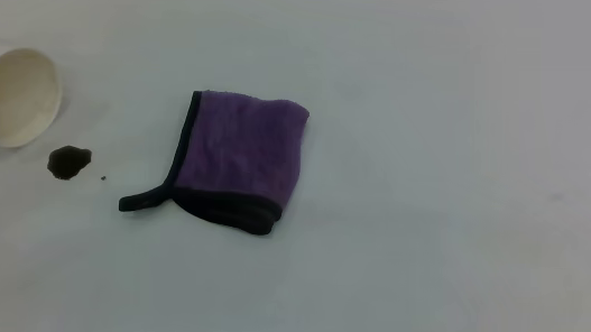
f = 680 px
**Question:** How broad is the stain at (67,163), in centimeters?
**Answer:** Just about 4 centimeters.

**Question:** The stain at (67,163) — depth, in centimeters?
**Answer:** I'd estimate 61 centimeters.

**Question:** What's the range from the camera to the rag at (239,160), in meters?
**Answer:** Somewhere near 0.58 meters.

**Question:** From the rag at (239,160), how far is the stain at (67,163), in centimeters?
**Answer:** That's roughly 16 centimeters.

